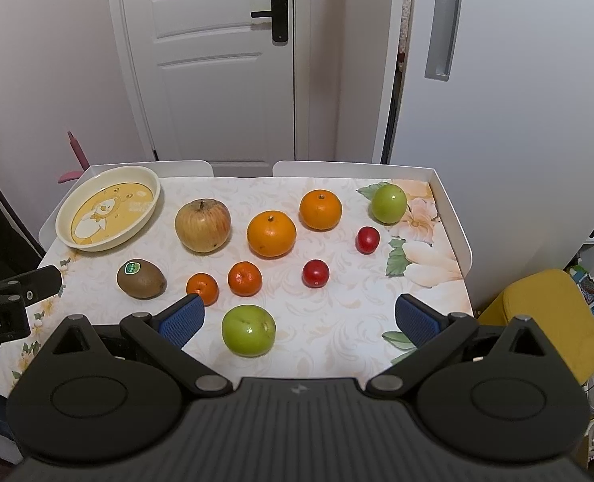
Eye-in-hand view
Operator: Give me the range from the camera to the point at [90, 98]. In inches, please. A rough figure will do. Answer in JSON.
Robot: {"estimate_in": 36}
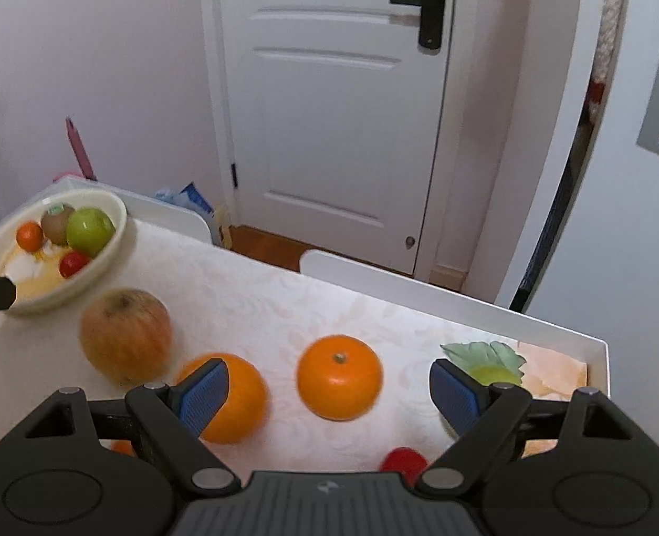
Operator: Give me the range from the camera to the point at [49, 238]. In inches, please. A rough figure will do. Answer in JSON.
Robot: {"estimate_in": 14}
